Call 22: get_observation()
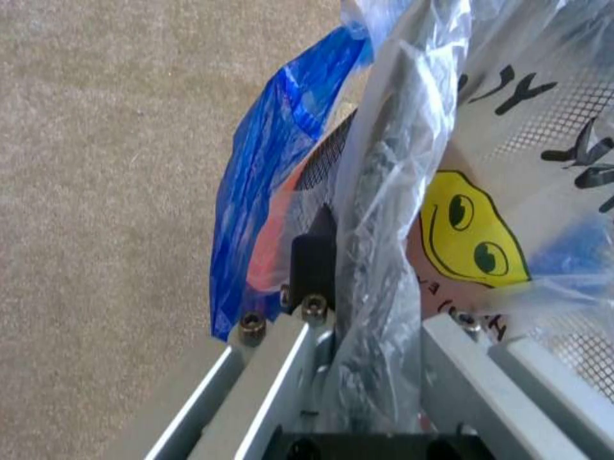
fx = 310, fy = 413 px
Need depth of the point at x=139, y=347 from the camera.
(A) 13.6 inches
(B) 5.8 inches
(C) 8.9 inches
A
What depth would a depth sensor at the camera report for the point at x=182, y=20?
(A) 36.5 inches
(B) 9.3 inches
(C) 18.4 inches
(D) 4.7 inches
C
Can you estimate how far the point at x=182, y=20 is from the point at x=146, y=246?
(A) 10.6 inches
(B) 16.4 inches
A
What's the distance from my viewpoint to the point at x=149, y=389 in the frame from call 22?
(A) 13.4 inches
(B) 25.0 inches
A
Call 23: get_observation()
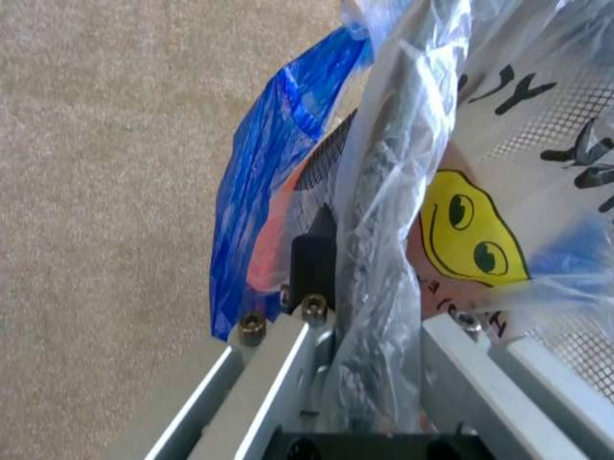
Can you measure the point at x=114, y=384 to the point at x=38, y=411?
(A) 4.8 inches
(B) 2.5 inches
B
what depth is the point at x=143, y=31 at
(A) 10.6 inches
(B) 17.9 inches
B
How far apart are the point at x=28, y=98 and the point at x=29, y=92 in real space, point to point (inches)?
0.3 inches
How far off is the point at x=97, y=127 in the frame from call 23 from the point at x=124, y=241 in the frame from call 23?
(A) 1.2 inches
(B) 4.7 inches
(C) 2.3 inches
B
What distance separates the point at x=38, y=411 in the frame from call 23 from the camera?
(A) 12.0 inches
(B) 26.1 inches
A
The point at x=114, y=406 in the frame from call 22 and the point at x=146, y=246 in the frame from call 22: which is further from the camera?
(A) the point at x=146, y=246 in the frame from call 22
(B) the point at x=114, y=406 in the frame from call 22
A
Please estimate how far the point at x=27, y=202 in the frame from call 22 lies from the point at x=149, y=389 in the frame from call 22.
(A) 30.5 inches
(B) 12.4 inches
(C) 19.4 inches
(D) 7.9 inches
D
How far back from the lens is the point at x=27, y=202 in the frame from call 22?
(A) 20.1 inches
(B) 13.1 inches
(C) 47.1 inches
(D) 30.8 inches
B
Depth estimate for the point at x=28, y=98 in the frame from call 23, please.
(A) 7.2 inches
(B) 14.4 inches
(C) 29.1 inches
B
